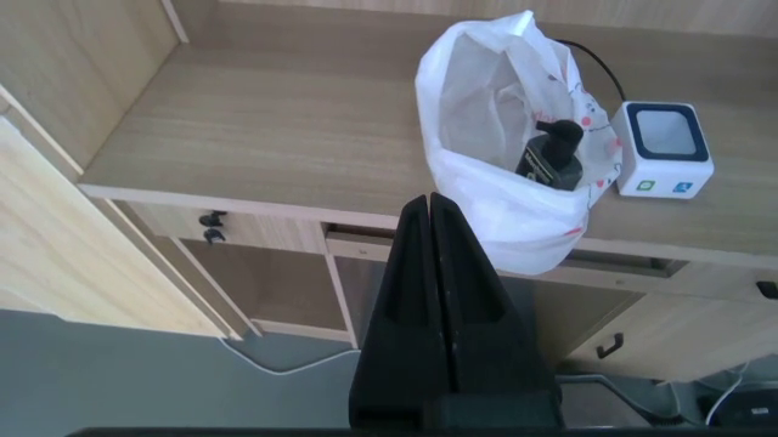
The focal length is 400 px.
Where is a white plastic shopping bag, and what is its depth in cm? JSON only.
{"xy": [488, 208], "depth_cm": 42.1}
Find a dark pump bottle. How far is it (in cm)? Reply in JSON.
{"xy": [553, 152], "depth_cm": 41.1}
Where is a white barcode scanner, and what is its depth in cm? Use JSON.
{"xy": [665, 148], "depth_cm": 48.7}
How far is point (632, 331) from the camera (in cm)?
74.7
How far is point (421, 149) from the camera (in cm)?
56.1
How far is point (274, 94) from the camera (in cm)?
62.0
